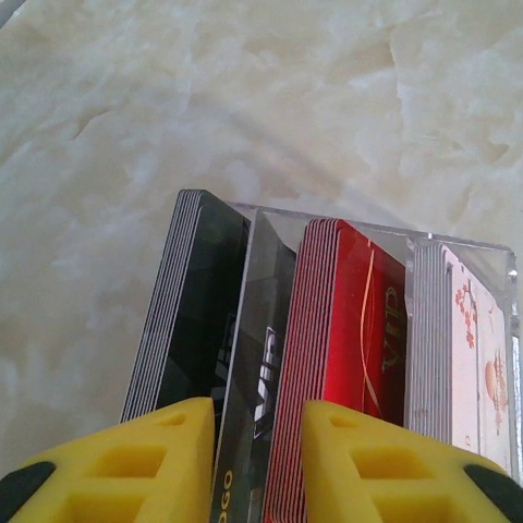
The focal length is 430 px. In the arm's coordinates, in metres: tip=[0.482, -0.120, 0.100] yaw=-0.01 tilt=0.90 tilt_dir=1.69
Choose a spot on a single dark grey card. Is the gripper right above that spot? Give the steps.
Single dark grey card: pixel (262, 327)
Where the gripper would land: (269, 428)
Offset right in the image ≈ -0.002 m
Offset up in the image ≈ 0.028 m
Image right, in the arm's axes = (cos(yaw), sin(yaw)) = (cos(-0.01), sin(-0.01)) = (1.000, -0.010)
Image up, in the arm's axes = (-sin(yaw), cos(yaw)) = (0.010, 1.000)
Move = offset right · image right + offset up · image up = -0.002 · (1.000, -0.010) + 0.028 · (0.010, 1.000) = (-0.002, 0.028) m
Goal = tip + move = (0.482, -0.120) + (-0.002, 0.028) = (0.480, -0.092) m
Length of the move = √((-0.002)² + 0.028²) = 0.028 m
Lined up (within 0.02 m)? 0.028 ≥ 0.02, so no
